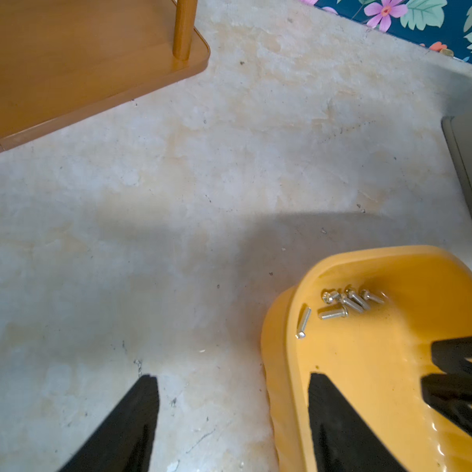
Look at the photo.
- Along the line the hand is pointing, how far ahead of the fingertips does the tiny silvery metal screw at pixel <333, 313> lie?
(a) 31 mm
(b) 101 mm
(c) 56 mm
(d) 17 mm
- (b)
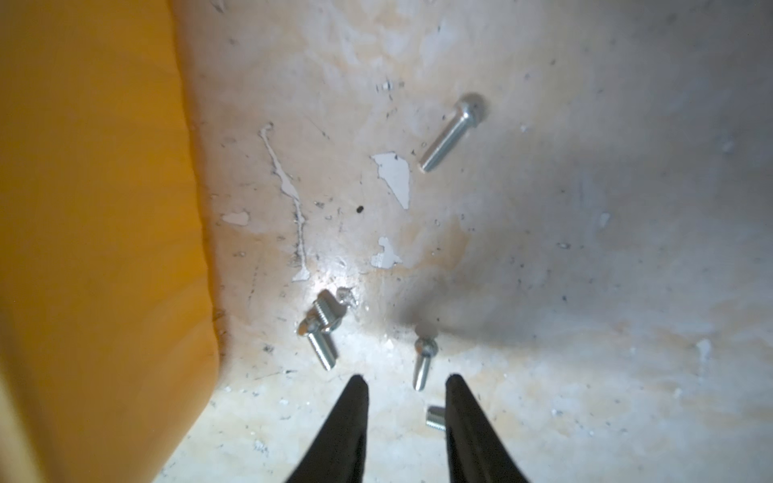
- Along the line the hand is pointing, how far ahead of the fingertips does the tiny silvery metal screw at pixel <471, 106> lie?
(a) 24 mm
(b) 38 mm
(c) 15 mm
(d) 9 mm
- (b)
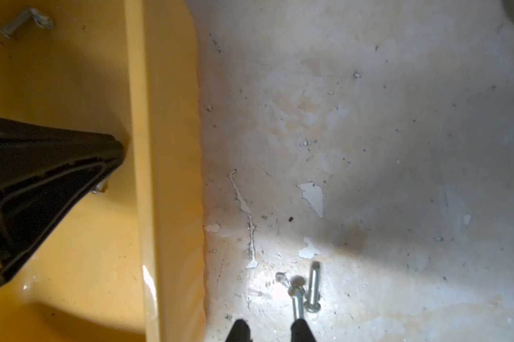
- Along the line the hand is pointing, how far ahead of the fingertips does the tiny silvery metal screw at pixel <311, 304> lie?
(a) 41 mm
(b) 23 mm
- (a)
